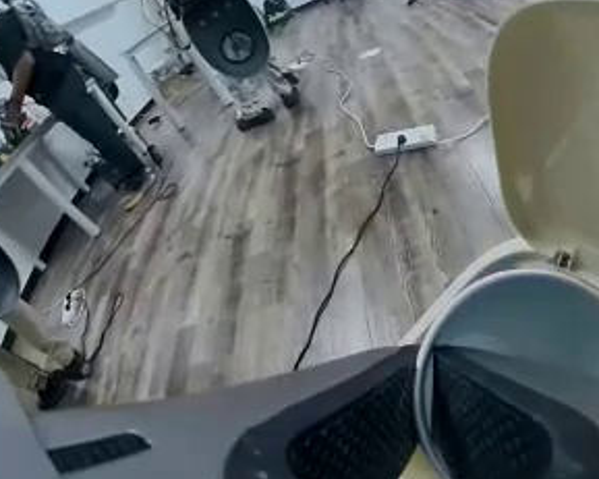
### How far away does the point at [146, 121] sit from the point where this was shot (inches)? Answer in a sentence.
The estimated depth of the point at [146, 121] from the camera is 148.9 in.

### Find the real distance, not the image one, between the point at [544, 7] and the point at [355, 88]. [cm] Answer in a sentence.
The point at [544, 7] and the point at [355, 88] are 169.7 cm apart.

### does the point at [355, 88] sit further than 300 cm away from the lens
No.

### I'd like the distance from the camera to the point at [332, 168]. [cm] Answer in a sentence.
From where the picture was taken, the point at [332, 168] is about 122.4 cm away.

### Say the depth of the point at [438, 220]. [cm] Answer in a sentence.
The point at [438, 220] has a depth from the camera of 81.4 cm.

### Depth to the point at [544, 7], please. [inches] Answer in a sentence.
The point at [544, 7] appears at a camera distance of 3.0 in.

